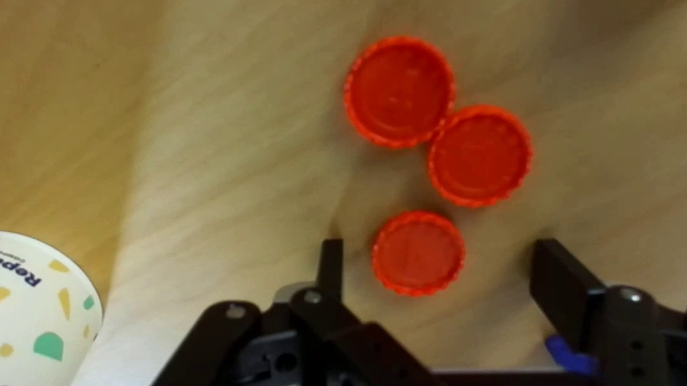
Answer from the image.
how far between the patterned paper cup near <9, 336> and the counter near <229, 162>
No need to be exact.
78 mm.
how far between the spot at <612, 73> and the spot at <683, 263>
No need to be exact.
77 mm.
how far between the spot at <262, 254> and the spot at <606, 152>
No need to be exact.
118 mm.
how far between the spot at <63, 4> and the spot at <340, 328>
No need to be exact.
116 mm.
I want to know how far the spot at <612, 73> is from the camera. No need to be exact.
136 mm.
the counter near <229, 162> further than 100 mm from cam
Return a boolean.
True
The spot at <420, 205> — depth? No need to be exact.
157 mm.
